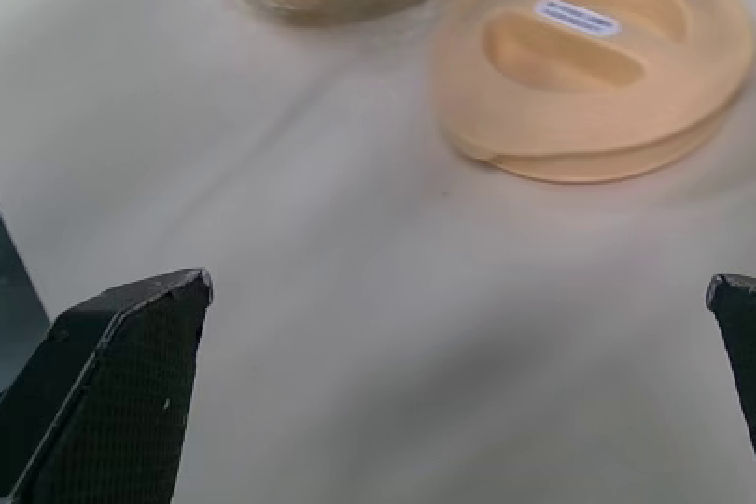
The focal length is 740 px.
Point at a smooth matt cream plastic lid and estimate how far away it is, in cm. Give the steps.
Pixel: (585, 70)
Edges: (434, 88), (752, 48)
Size in the image = √((752 − 434)² + (88 − 48)²) = 321 px
Real size ≈ 12.8 cm
Distance from the camera = focal length × real size / size in the image = 740 × 12.8 / 321 = 29.5 cm
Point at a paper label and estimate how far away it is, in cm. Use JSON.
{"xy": [602, 27], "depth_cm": 30.6}
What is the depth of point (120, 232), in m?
0.308
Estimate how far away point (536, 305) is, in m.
0.242
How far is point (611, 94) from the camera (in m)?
0.286
